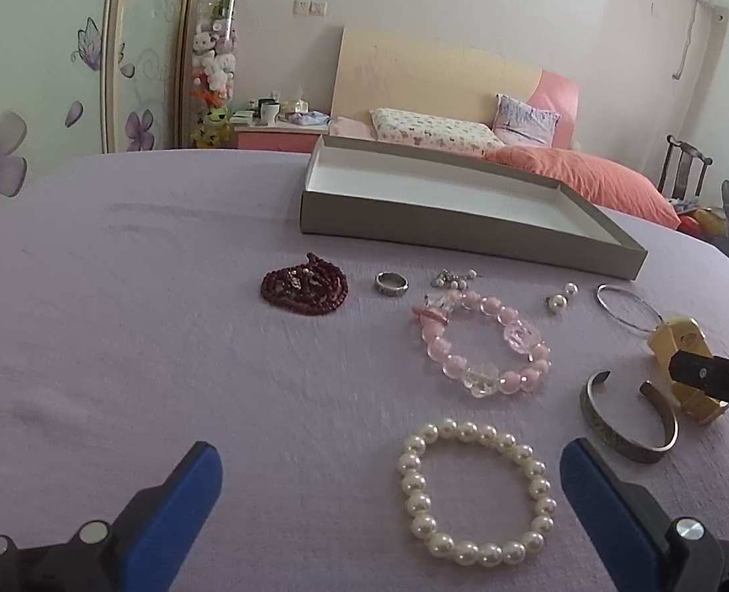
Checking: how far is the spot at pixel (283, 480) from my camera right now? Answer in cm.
14.2 centimetres
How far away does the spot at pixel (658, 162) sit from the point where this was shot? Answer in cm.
243.6 centimetres
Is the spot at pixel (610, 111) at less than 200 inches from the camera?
yes
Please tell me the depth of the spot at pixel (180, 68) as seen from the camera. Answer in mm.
1812 millimetres
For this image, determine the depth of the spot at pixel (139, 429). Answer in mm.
149 millimetres
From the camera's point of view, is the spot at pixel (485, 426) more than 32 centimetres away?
no
